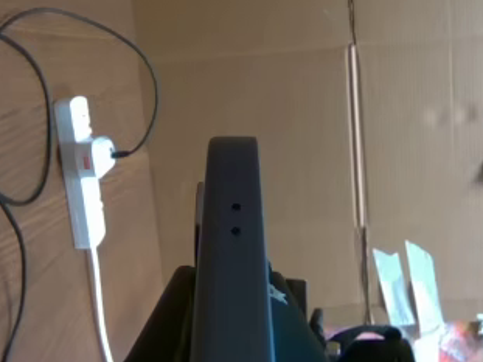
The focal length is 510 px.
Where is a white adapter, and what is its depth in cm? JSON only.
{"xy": [86, 151], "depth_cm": 64.9}
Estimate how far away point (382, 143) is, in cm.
101.5
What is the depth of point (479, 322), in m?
1.047
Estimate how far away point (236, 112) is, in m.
1.034
